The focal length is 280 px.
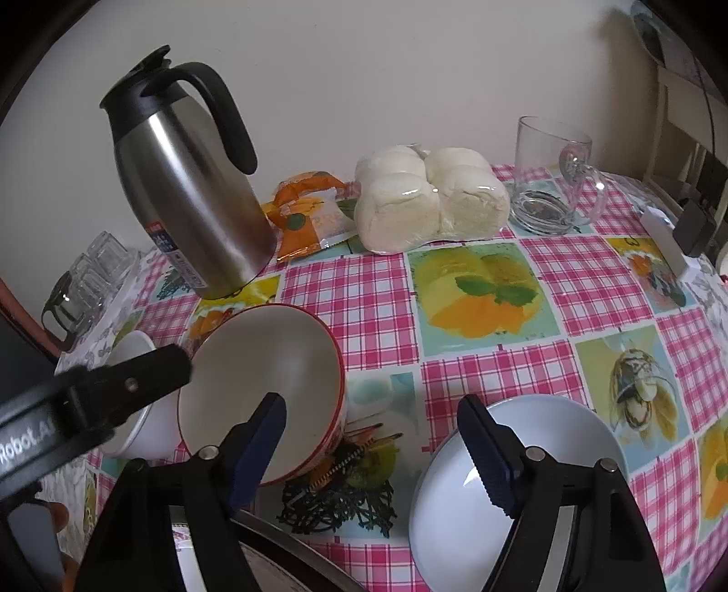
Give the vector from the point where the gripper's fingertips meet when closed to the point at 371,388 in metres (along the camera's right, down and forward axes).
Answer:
(0.001, 0.011, 0.065)

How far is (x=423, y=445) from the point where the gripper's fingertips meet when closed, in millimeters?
65

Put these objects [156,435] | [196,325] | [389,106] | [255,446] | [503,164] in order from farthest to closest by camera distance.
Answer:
[503,164], [389,106], [196,325], [156,435], [255,446]

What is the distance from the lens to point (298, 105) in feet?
0.955

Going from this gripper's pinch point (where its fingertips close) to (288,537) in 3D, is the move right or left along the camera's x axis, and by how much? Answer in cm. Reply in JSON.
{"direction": "left", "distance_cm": 3.8}

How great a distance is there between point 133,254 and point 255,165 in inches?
16.95

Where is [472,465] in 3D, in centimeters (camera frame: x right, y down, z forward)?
(5.3, 7.4, 12.3)

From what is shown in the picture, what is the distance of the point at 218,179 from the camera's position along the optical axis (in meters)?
0.211

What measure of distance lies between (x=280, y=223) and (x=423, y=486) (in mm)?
283

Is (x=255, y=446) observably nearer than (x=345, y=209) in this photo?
Yes

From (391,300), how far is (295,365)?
0.095m

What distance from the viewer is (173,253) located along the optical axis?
22.8 cm

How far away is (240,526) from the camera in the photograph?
9.9 cm

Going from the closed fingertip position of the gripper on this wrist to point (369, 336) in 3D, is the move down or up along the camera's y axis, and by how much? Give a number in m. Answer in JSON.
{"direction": "up", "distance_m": 0.025}

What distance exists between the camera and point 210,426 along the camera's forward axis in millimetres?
152

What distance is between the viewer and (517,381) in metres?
0.174

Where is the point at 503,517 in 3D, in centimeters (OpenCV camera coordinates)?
(7.8, 11.3, 11.9)

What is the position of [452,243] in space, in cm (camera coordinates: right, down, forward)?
(8.2, -7.7, 26.2)

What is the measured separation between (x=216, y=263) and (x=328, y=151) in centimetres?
23.4

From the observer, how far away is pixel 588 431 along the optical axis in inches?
4.11

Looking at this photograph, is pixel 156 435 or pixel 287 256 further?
pixel 287 256

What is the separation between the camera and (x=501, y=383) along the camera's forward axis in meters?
0.176

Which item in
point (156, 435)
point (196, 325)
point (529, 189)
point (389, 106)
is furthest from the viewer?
point (389, 106)

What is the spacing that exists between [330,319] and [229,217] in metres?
0.146

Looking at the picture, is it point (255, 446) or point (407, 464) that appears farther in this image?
point (407, 464)

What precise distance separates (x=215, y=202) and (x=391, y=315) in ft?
0.641

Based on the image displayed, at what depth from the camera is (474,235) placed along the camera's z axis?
249mm
